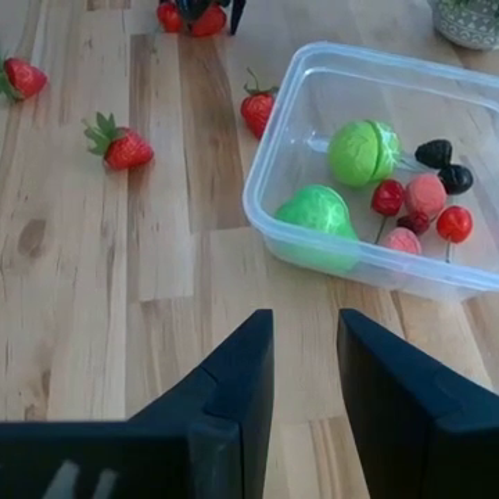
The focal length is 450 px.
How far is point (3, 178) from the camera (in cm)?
32.5
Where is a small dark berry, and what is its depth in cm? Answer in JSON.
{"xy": [434, 151], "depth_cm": 33.7}
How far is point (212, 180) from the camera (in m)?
0.34
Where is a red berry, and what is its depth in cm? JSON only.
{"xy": [456, 219], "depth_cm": 31.0}
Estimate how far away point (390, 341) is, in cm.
8.6
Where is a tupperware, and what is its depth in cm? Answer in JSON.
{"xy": [348, 83], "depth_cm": 35.5}
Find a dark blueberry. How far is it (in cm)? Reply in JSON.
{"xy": [456, 175], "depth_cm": 32.8}
